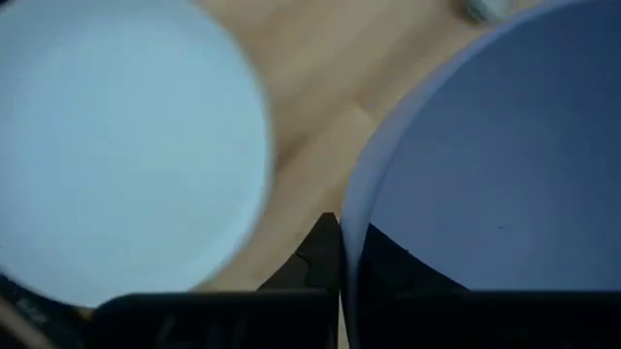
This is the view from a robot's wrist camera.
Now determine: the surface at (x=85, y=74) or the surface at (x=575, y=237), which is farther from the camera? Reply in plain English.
The more distant is the surface at (x=85, y=74).
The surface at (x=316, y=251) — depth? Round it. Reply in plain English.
3 inches or so.
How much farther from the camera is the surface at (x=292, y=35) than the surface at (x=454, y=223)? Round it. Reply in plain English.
About 5 inches further away.
